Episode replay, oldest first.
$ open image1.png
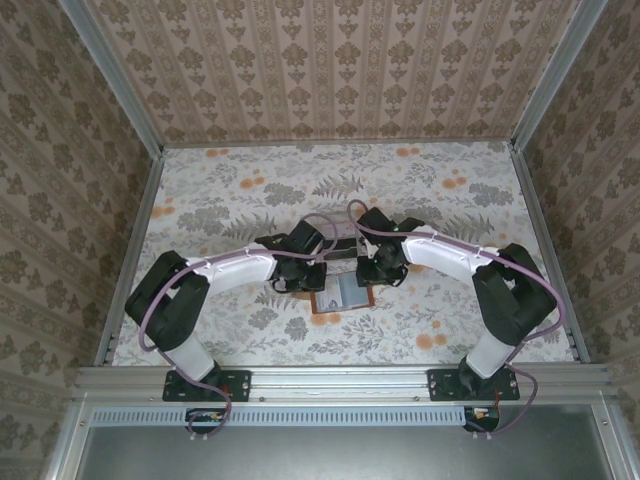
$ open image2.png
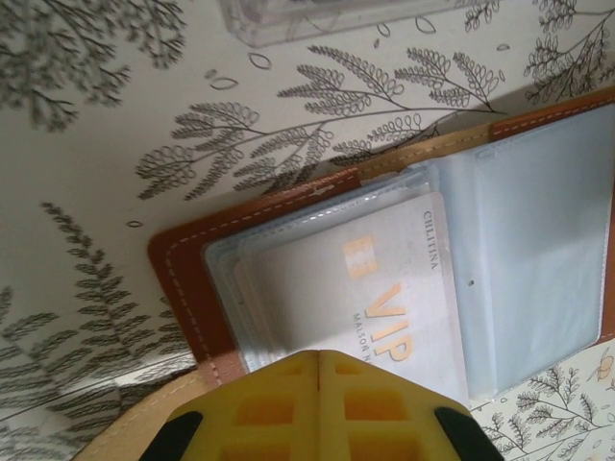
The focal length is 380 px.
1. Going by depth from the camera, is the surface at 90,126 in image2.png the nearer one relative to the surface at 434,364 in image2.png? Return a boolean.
True
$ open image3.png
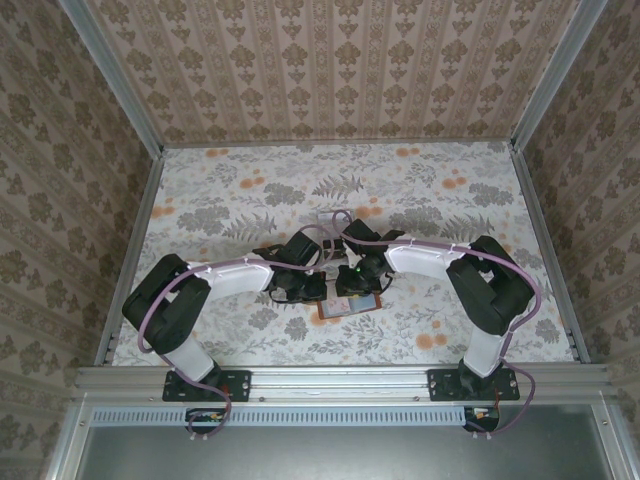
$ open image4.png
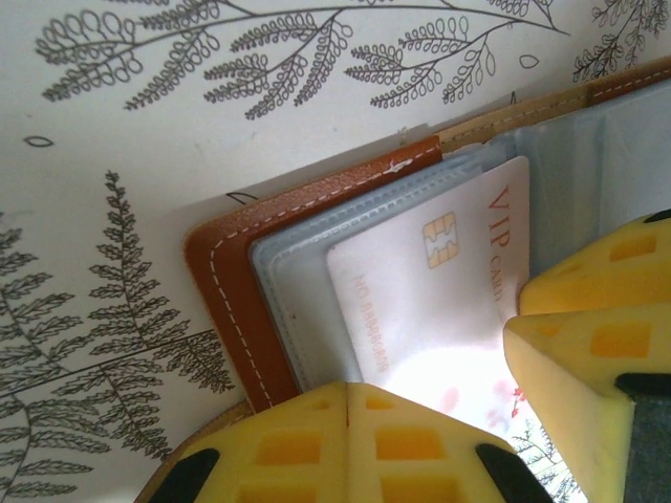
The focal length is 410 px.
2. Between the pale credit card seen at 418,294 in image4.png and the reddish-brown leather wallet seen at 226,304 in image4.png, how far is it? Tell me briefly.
Roughly 1.6 inches in a straight line.
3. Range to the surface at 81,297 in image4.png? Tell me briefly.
About 2.7 inches.
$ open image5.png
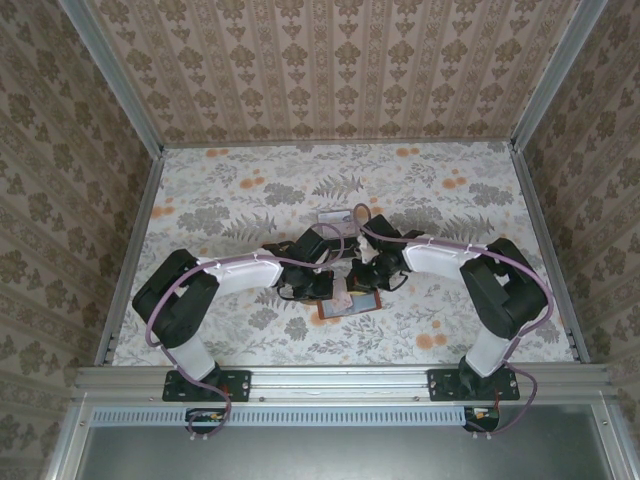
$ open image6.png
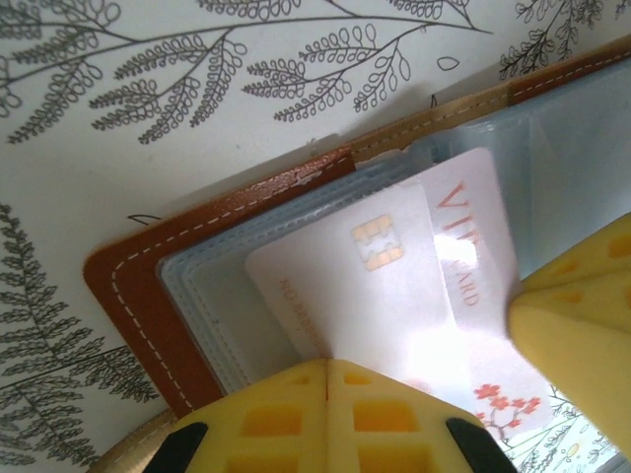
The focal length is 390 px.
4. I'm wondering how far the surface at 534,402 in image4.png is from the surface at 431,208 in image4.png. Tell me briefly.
Somewhere around 2.1 inches.
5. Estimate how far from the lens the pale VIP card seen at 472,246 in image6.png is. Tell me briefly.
I'd say 3.4 inches.
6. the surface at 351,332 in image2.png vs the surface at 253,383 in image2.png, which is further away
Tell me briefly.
That's the surface at 351,332 in image2.png.
